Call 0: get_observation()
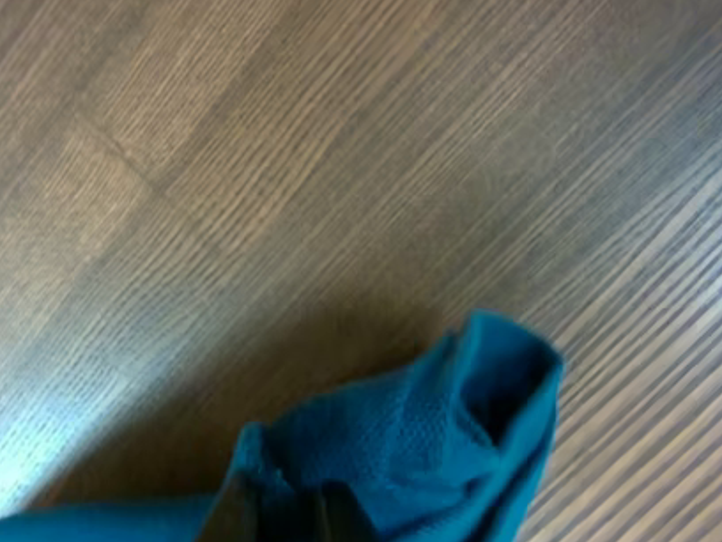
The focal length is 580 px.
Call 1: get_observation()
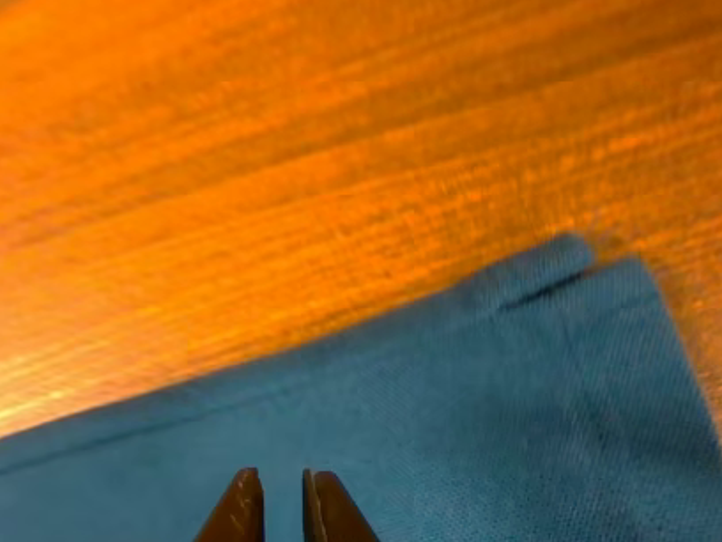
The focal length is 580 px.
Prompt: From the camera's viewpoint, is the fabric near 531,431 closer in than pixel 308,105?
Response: yes

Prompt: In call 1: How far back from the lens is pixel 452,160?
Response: 169 millimeters

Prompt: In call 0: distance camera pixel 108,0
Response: 244 millimeters

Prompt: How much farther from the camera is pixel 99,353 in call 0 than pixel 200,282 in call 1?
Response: 86 millimeters

